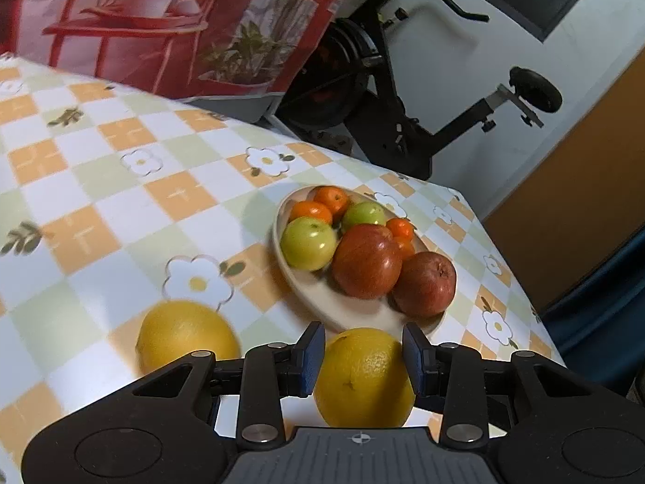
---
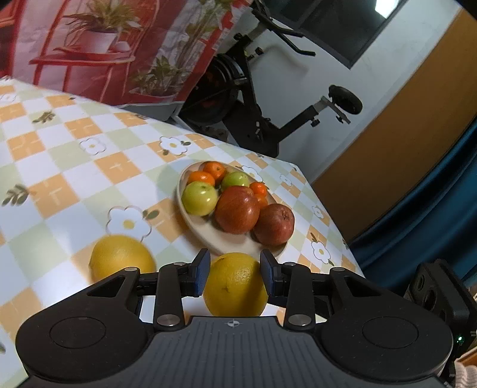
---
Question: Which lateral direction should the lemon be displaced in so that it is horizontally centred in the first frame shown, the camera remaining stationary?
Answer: right

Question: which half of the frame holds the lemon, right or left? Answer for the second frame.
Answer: left

